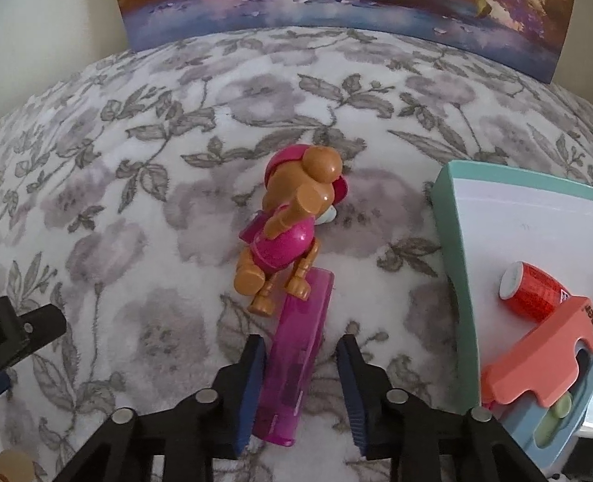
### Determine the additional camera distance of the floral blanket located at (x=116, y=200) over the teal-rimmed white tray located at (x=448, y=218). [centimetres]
4.3 cm

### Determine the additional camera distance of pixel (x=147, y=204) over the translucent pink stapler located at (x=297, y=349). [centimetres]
5.0 cm

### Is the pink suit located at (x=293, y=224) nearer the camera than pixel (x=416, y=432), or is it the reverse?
pixel (x=416, y=432)

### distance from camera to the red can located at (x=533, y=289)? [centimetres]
10.3 cm

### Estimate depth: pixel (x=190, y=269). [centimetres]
14.1 cm

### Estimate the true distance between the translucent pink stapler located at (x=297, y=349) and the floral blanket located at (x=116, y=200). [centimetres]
15.5 cm

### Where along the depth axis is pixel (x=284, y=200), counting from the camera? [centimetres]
11.8 cm

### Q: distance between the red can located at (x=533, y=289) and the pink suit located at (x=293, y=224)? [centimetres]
12.2 cm

